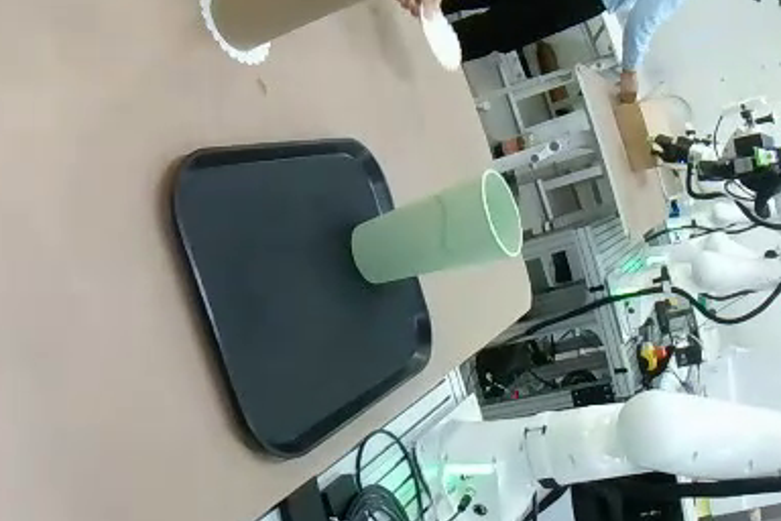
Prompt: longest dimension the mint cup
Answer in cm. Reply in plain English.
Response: Looks like 17 cm.

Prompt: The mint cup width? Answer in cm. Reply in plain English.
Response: 7 cm or so.

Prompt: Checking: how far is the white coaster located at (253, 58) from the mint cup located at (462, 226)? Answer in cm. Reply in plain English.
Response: 26 cm or so.

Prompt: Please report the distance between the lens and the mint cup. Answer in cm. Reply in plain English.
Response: About 68 cm from the camera.

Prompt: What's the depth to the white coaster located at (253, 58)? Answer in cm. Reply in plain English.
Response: Estimated at 67 cm.

